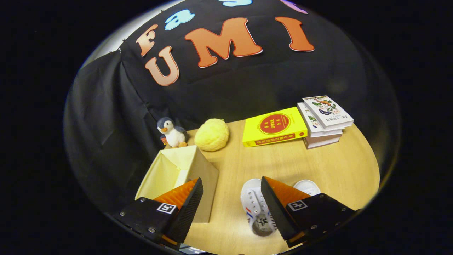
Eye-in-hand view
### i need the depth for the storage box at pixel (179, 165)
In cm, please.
approx. 44.4 centimeters

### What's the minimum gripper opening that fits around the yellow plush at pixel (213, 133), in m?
approx. 0.147 meters

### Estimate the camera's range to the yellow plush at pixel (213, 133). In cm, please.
approx. 47.9 centimeters

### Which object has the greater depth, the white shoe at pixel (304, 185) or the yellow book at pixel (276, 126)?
the yellow book

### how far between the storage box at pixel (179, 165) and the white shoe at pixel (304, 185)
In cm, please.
approx. 46.3 centimeters

